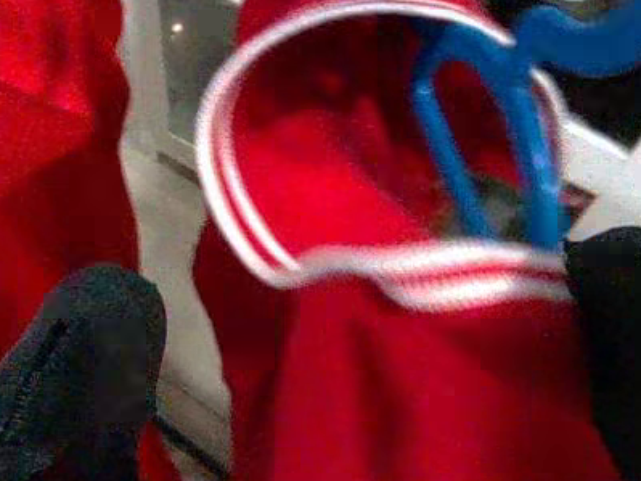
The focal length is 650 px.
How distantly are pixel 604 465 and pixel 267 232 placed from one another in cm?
7.2

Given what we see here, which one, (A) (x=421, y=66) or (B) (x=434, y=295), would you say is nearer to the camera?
(B) (x=434, y=295)

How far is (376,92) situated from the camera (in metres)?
0.17

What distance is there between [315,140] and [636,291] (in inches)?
3.19

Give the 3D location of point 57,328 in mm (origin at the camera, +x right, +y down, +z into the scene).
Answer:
(-30, 10, 74)

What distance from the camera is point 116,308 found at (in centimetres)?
8.5

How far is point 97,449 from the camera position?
0.244 feet

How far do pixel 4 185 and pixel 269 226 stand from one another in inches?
4.25

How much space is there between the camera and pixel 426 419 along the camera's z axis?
101 mm

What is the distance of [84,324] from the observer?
0.08 m

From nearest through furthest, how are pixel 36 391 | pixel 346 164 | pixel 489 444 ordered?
1. pixel 36 391
2. pixel 489 444
3. pixel 346 164

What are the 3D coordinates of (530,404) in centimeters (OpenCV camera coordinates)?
(3.1, 2.4, 9.5)

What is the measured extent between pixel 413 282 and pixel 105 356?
0.04m

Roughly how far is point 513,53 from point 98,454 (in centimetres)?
9.7

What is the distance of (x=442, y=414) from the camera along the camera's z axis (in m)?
0.10

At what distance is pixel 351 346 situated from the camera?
0.12 meters

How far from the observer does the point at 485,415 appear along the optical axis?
97 mm

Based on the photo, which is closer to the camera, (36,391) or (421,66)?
(36,391)

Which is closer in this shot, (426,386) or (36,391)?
(36,391)

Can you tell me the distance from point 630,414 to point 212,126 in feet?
0.32

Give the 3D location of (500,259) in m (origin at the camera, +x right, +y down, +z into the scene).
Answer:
(0.027, 0.003, 0.097)

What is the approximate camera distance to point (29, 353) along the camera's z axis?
70 millimetres

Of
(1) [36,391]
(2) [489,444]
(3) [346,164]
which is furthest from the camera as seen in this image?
(3) [346,164]
